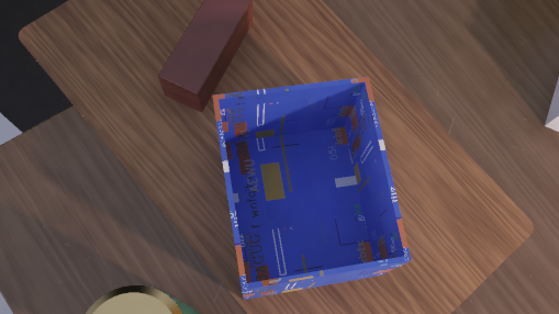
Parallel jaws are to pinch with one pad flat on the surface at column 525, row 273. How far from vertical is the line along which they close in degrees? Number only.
0

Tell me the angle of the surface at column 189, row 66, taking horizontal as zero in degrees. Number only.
0

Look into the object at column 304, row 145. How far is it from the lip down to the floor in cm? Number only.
7.8

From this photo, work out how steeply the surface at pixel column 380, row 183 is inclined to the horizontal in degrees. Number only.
90

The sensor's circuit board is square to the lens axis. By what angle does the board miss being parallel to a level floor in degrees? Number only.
20

